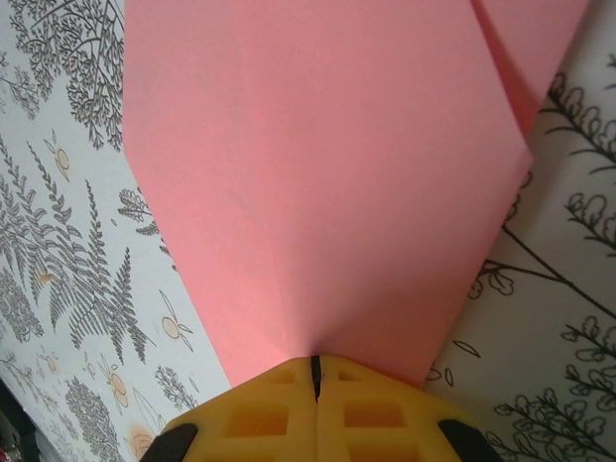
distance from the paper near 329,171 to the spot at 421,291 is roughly 0.028 m
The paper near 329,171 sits 0.073 m from the camera.
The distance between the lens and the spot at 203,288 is 0.111 m.
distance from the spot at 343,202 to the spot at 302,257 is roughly 0.017 m
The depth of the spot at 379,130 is 0.065 m.
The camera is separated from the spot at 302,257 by 0.083 m.
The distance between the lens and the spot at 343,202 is 0.073 m.
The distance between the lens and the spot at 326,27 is 0.064 m.
